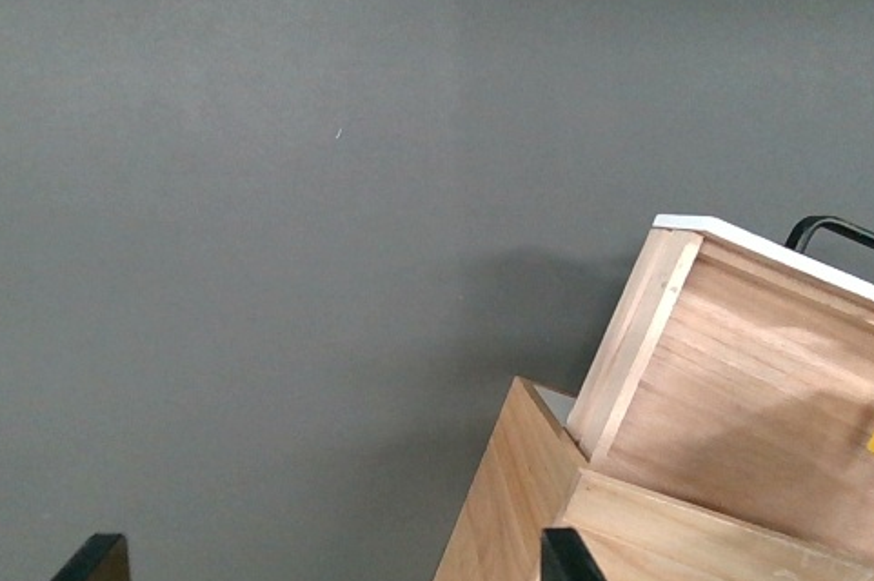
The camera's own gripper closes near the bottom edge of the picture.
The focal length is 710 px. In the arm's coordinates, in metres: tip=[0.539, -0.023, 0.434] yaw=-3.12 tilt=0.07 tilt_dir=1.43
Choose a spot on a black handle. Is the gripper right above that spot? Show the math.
Black handle: pixel (800, 238)
Where the gripper would land: (377, 301)
Error right in the picture ≈ 0.273 m
Error up in the picture ≈ 0.057 m
Picture right, in the arm's axes = (cos(yaw), sin(yaw)) = (cos(-3.12), sin(-3.12)) = (-1.000, -0.022)
Picture up, in the arm's axes = (-sin(yaw), cos(yaw)) = (0.022, -1.000)
Move = error right × picture right + error up × picture up = 0.273 × (-1.000, -0.022) + 0.057 × (0.022, -1.000) = (-0.272, -0.063) m
Target = tip + move = (0.539, -0.023) + (-0.272, -0.063) = (0.267, -0.086) m
Length of the move = √((-0.272)² + (-0.063)²) = 0.279 m
Lined up (within 0.02 m)? 0.279 ≥ 0.02, so no
